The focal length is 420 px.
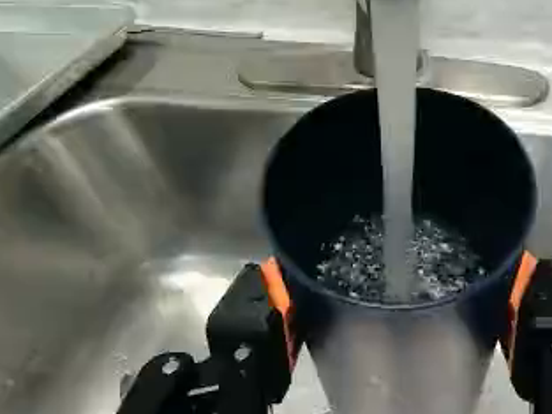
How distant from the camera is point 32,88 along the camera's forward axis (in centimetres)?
36.4

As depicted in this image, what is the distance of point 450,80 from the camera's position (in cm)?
31.4

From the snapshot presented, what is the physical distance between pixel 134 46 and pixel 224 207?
17.9cm

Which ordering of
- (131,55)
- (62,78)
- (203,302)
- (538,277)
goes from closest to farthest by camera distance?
(538,277)
(62,78)
(131,55)
(203,302)

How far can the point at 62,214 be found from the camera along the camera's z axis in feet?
1.329

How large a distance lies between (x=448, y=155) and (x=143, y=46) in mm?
383

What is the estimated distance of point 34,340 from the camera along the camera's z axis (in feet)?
1.349

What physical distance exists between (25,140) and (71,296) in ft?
0.466

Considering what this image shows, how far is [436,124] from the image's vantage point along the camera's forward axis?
5.40 inches

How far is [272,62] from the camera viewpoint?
15.14 inches

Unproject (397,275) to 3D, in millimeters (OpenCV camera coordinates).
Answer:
(40, 23, 138)

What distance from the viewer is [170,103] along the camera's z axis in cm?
38.4

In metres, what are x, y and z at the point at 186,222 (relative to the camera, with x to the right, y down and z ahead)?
(-0.085, 0.015, 0.468)

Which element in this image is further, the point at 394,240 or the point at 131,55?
the point at 131,55

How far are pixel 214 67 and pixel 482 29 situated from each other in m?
0.250

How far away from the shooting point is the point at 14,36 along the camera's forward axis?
0.508 meters

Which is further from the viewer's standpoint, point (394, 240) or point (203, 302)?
point (203, 302)

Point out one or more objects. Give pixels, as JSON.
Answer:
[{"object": "cup", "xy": [401, 381]}]
